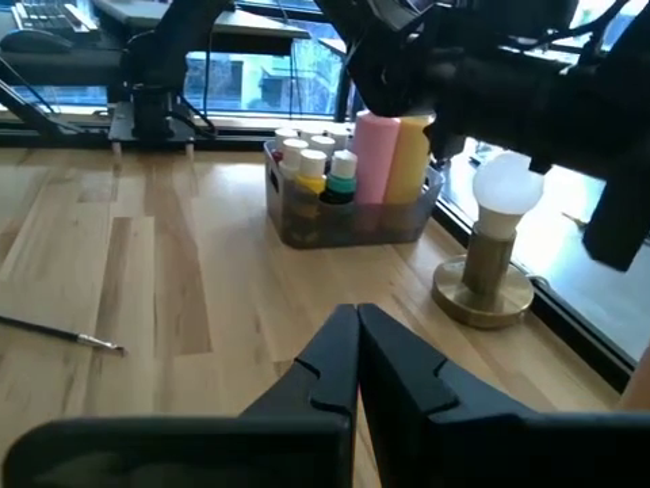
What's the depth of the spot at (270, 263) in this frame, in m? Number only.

0.463

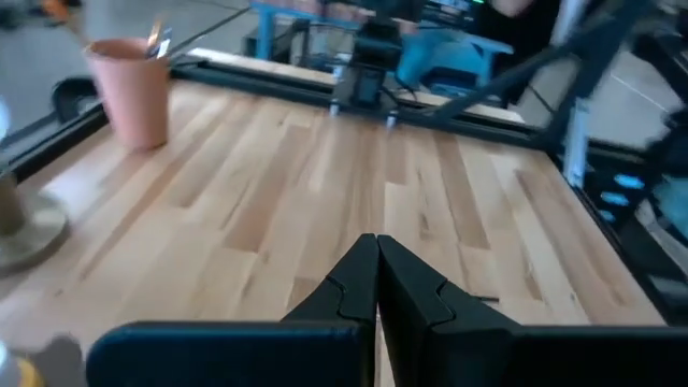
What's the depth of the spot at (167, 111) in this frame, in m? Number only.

0.459

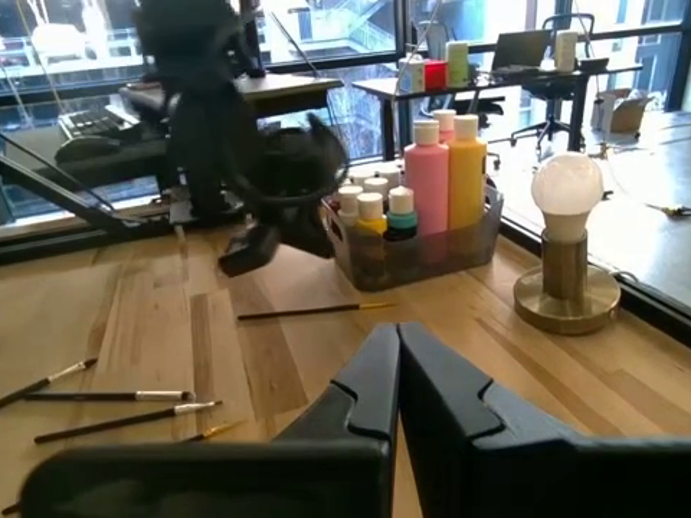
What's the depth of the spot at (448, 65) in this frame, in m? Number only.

2.336

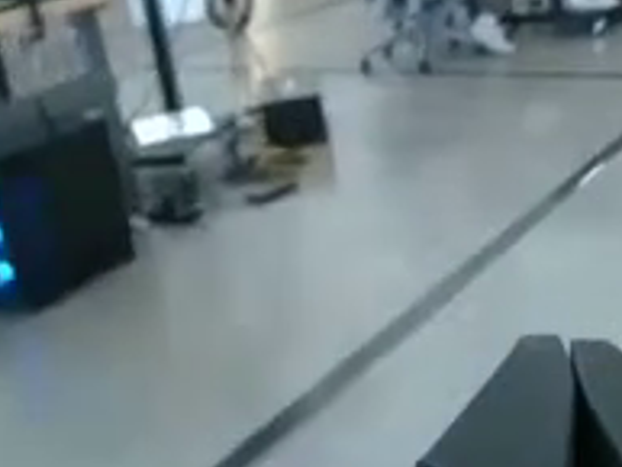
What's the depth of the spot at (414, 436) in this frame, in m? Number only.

2.224

